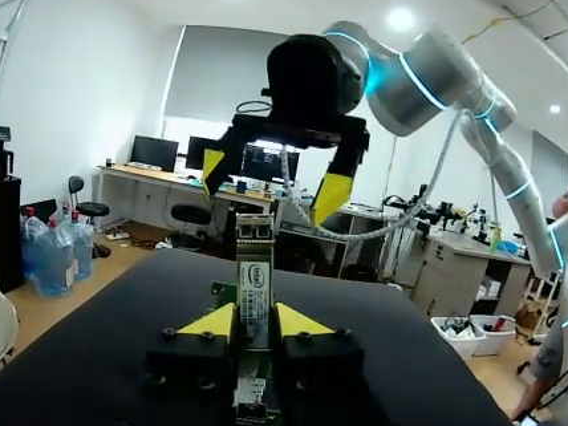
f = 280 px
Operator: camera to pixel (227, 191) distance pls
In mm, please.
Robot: 2375 millimeters
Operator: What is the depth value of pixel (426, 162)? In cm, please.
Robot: 296.4 centimeters
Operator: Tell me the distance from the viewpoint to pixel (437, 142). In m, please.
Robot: 2.916 meters
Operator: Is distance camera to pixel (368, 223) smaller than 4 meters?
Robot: yes
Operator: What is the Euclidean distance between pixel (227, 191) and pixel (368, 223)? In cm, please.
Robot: 149.9 centimeters
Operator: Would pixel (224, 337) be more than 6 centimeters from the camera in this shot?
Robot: yes
